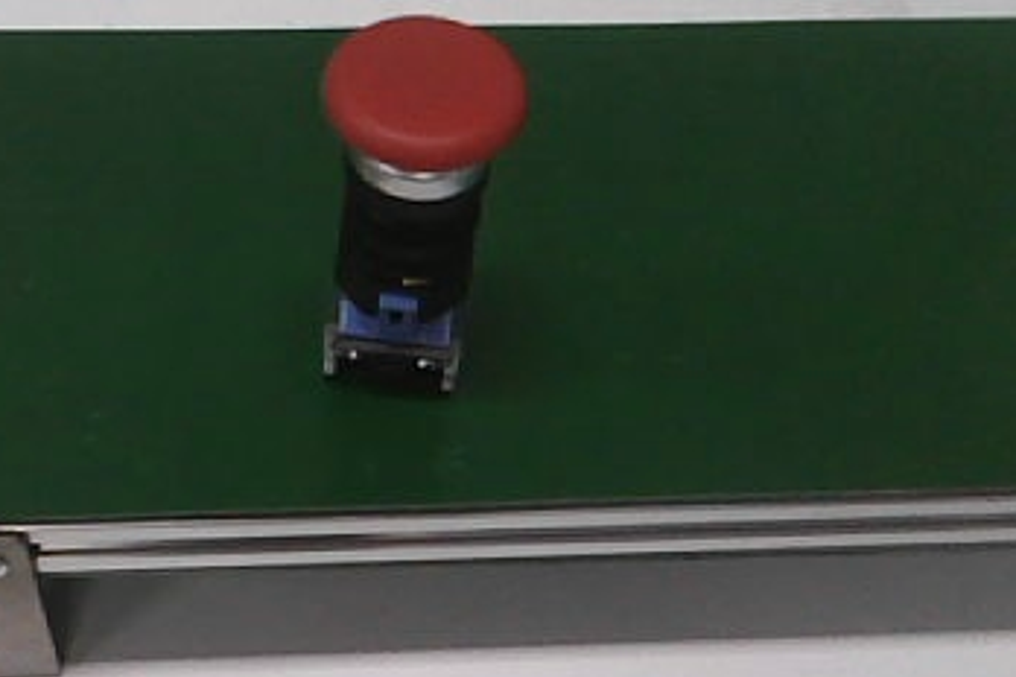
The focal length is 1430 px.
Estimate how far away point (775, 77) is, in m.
0.38
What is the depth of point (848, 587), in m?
0.39
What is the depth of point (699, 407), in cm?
32.9
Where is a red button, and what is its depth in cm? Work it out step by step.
Location: (427, 91)
Endpoints: (325, 94), (524, 94)
Span in the image = 524 − 325 = 199 px
Actual span ≈ 3.8 cm
Depth = focal length × actual span ÷ span in the image = 1430 × 3.8 ÷ 199 = 27.3 cm
